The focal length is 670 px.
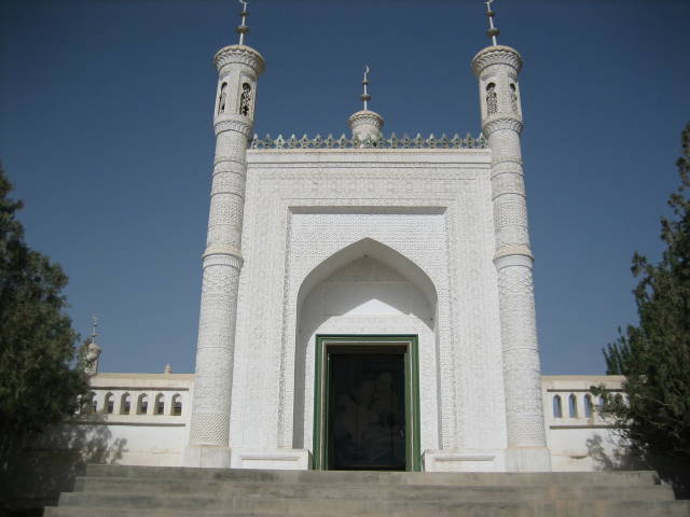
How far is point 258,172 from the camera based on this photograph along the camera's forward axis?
9.65 meters

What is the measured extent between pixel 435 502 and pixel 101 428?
4.90m

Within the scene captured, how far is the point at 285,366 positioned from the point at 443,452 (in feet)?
7.44

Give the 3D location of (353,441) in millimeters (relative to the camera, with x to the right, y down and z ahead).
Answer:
(129, 2911, 10664)

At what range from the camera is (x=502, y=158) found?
9.37 meters

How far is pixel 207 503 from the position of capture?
5.54 metres

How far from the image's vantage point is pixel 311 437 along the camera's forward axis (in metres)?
9.19

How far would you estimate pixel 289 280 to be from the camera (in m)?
9.14

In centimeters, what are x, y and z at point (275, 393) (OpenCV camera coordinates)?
(-89, 172, 852)

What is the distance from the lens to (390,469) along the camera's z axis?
10.5m

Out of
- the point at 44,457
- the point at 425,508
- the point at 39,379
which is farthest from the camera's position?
the point at 44,457

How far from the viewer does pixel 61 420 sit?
8047mm

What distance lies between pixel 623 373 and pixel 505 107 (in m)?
4.02

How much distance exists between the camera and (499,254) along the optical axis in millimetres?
8867

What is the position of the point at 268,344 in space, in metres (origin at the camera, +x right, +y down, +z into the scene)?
(-0.99, 1.12, 8.73)

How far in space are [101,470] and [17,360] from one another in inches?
53.1

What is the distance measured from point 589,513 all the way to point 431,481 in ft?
4.60

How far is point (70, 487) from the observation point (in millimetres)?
8117

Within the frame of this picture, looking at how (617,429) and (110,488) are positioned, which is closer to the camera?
(110,488)

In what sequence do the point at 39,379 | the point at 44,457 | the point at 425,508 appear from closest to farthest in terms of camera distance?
the point at 425,508
the point at 39,379
the point at 44,457

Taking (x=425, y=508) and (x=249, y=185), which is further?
(x=249, y=185)

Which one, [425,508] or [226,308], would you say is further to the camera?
[226,308]

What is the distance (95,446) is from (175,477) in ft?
8.71
